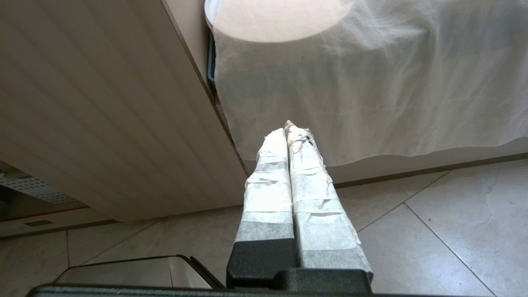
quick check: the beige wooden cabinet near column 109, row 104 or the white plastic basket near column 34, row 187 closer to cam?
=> Out of the beige wooden cabinet near column 109, row 104 and the white plastic basket near column 34, row 187, closest to the camera is the beige wooden cabinet.
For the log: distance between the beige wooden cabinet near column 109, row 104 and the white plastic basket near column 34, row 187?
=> Straight-line distance, the beige wooden cabinet near column 109, row 104 to the white plastic basket near column 34, row 187: 53.4 cm.
